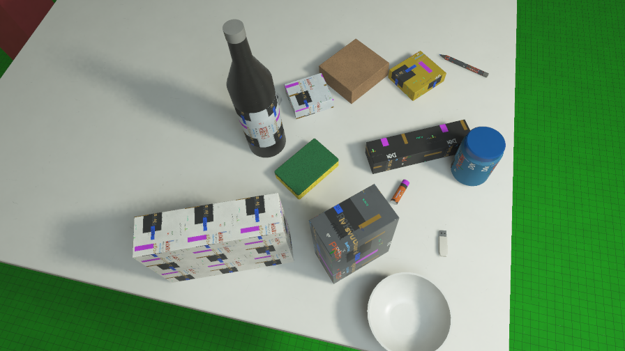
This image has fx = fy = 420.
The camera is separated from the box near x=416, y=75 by 867 millimetres.
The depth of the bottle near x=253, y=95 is 661 millimetres.
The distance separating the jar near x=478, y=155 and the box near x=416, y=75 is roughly 258 millimetres.
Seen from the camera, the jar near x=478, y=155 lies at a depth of 686 millimetres.
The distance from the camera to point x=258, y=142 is 779 millimetres.
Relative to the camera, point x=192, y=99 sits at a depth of 910 millimetres.
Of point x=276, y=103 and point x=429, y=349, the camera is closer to point x=429, y=349.
